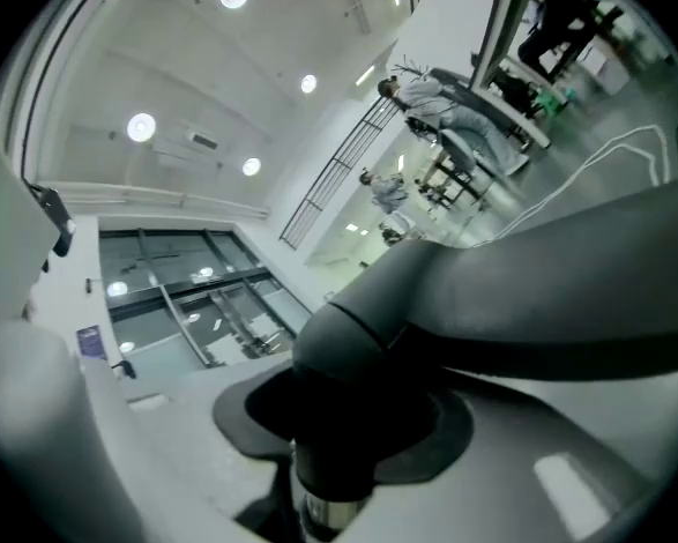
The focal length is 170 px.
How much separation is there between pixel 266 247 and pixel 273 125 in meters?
3.487

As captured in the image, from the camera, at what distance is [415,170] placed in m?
5.106

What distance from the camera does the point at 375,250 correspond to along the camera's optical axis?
6739 millimetres

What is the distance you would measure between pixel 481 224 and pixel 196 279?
4190 mm

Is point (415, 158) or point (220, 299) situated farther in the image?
point (415, 158)

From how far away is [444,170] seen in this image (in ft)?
6.407

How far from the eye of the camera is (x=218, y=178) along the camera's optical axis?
374.9 centimetres

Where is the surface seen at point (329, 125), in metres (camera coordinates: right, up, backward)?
(-0.315, 4.413, -4.333)

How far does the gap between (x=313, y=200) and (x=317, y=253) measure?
1.646 meters

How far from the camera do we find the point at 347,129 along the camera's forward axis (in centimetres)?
422.8

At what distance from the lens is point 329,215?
4.918 metres

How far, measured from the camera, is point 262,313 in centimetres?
336.8

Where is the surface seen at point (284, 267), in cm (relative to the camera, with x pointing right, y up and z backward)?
(-146.5, 10.5, -461.2)

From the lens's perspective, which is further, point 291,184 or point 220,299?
point 291,184

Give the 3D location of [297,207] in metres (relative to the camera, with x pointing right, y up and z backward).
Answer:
(-1.289, 1.968, -5.118)

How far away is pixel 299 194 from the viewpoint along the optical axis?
5023 millimetres

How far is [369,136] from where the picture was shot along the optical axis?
419.1 centimetres

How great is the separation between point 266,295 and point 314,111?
5523 mm

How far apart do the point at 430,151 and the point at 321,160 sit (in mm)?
3685

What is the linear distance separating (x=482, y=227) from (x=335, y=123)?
5.287m

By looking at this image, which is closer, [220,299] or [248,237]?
[220,299]
